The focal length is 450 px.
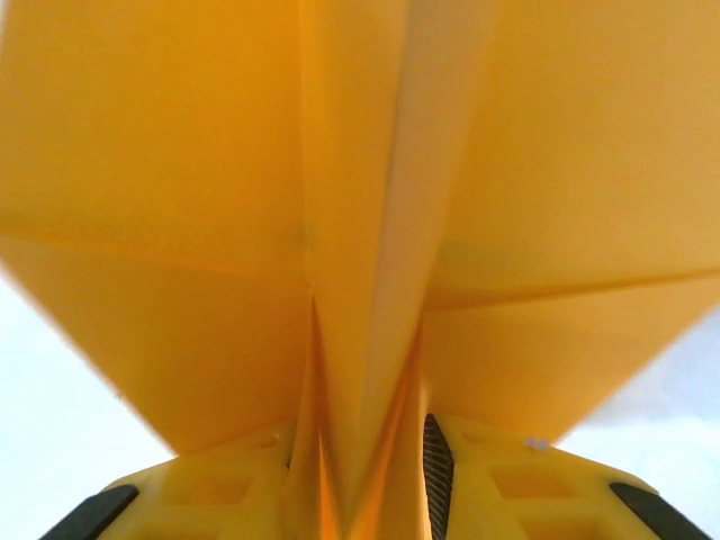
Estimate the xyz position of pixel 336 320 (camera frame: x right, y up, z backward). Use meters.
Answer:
(-0.004, -0.009, -0.087)

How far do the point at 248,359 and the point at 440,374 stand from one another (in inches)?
1.59

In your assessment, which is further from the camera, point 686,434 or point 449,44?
point 686,434

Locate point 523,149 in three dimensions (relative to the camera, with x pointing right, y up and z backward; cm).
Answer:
(3.1, 2.3, -8.3)

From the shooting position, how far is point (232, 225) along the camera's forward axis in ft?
0.282

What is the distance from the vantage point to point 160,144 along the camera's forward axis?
0.081m

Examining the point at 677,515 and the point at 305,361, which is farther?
the point at 305,361

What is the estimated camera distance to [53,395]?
4.12 inches

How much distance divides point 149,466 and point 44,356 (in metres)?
0.036

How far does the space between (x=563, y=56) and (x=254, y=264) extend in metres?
0.068

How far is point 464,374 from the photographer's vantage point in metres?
0.092

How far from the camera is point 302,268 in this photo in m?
0.089

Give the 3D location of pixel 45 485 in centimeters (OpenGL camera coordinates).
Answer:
(-8.2, -5.5, -11.4)

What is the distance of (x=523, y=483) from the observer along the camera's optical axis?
0.227 ft

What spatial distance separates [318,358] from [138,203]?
4.7cm

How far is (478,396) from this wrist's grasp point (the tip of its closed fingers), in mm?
25

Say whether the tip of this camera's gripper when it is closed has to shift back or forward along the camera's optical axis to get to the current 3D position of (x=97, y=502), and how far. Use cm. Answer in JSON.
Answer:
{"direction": "back", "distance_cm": 3.3}

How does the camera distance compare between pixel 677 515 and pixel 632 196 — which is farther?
pixel 632 196

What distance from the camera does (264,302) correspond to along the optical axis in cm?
9.0

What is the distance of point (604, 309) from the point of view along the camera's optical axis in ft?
0.299

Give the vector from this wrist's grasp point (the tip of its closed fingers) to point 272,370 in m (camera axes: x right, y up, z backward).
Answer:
(-0.020, 0.014, -0.001)

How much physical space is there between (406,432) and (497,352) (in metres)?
0.025

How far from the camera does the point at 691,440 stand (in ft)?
0.314

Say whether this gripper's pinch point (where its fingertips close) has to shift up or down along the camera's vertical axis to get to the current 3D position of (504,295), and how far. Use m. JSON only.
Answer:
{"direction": "up", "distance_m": 0.030}

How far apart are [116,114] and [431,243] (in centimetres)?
6.2
